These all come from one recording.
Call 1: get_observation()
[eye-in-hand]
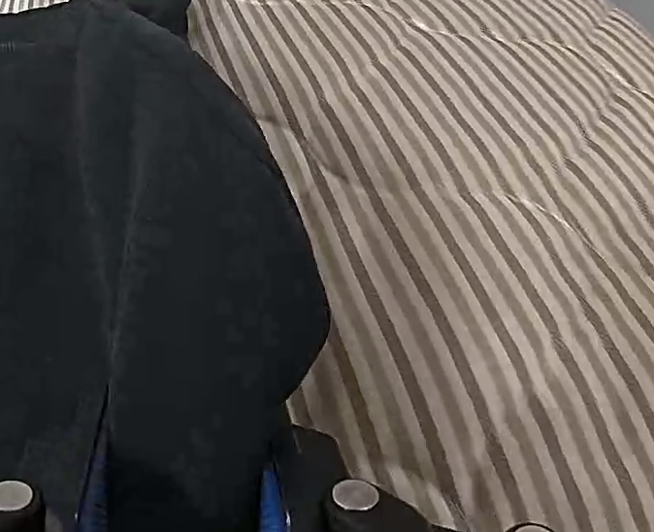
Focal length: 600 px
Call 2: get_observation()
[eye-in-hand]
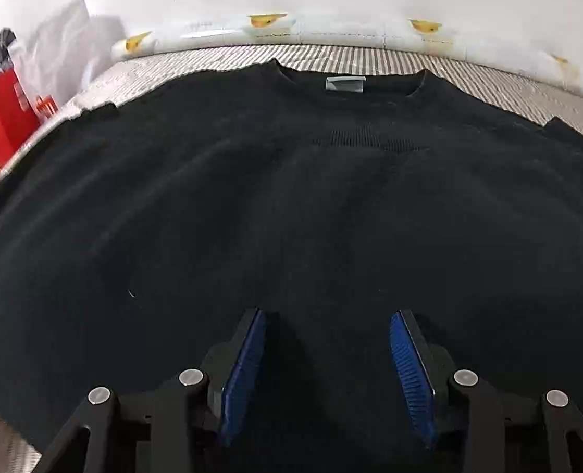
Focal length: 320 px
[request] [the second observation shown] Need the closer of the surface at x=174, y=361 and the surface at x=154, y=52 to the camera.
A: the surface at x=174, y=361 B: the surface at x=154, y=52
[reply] A
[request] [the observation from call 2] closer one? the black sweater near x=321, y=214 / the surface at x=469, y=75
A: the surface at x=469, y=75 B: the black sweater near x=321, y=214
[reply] B
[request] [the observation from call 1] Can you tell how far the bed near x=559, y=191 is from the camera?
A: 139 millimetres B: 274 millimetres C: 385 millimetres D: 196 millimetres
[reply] D
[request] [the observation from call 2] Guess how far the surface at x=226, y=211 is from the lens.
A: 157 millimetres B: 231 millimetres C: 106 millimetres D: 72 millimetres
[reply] A
